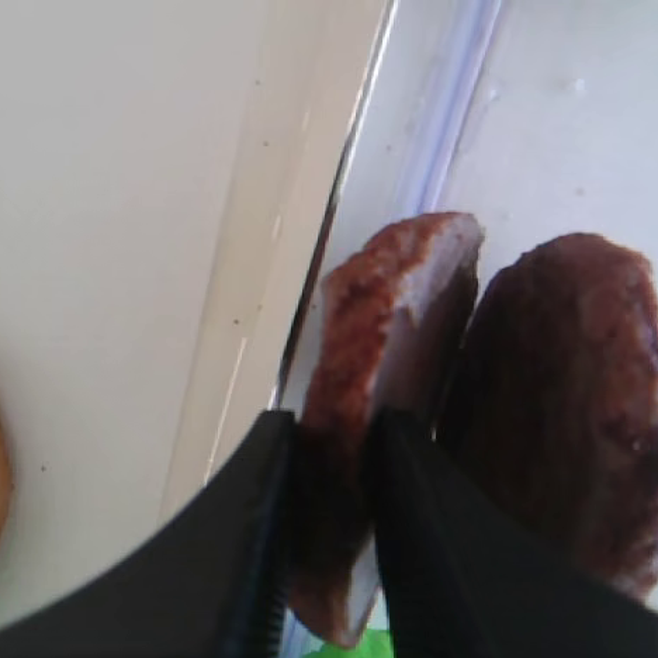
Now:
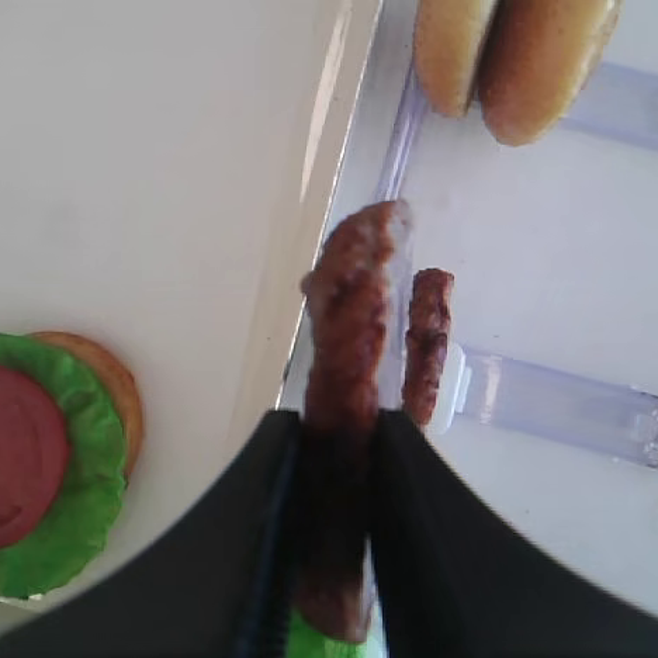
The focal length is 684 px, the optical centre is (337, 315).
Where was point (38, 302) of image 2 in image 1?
out of view
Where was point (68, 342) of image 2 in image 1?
out of view
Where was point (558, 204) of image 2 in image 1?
out of view
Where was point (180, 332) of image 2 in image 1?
[72, 310]
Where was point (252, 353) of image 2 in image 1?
[207, 348]
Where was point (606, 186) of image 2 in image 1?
out of view
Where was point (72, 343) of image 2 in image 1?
out of view
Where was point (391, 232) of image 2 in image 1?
moved
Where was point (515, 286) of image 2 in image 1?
out of view
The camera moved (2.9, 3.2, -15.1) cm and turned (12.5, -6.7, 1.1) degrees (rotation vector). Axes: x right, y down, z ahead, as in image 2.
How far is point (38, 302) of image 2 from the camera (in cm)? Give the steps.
In image 1: out of view, so can't triangulate
Depth ≈ 34.1 cm
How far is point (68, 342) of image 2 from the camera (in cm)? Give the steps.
In image 1: out of view, so can't triangulate
Depth ≈ 32.8 cm
